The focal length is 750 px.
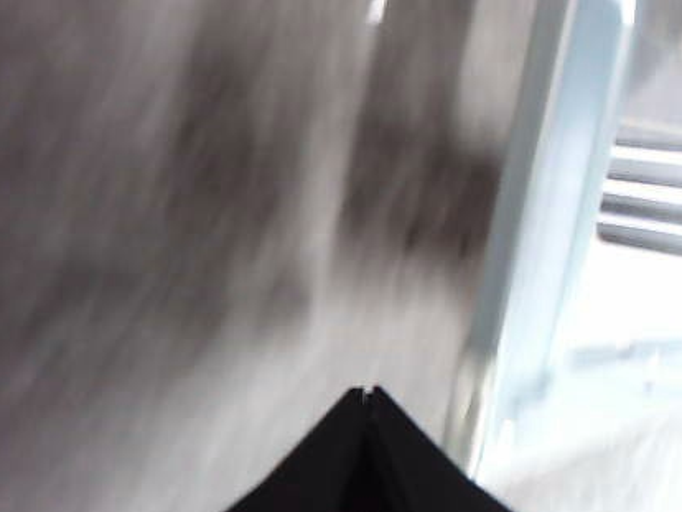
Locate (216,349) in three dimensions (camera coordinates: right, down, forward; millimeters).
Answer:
(-22, 16, 131)

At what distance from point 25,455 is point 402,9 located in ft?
0.344

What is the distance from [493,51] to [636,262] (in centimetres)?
13.9

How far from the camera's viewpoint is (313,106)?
137mm

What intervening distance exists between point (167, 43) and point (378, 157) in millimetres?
55

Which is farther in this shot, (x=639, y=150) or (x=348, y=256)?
(x=639, y=150)

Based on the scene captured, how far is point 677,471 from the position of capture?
1.415 feet

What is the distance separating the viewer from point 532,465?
25.8 centimetres

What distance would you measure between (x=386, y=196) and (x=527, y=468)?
0.456 feet

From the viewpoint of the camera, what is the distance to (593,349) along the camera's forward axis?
0.512ft

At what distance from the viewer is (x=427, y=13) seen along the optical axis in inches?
6.13

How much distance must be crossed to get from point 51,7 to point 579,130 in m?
0.085

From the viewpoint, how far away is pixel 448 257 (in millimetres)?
183

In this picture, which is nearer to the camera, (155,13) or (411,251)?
(155,13)

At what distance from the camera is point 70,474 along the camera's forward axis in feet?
0.375

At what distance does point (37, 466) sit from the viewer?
110 millimetres

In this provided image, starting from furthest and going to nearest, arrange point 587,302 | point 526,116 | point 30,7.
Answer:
point 587,302 > point 526,116 > point 30,7

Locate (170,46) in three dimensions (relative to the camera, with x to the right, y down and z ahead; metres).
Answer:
(-0.025, -0.031, 0.111)

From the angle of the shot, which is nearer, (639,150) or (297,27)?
(297,27)

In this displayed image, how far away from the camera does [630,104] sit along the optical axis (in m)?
0.245

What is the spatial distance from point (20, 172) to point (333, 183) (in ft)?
0.201

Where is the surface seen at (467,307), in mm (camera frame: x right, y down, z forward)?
(33, 14, 196)

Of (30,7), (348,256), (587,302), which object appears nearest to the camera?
(30,7)
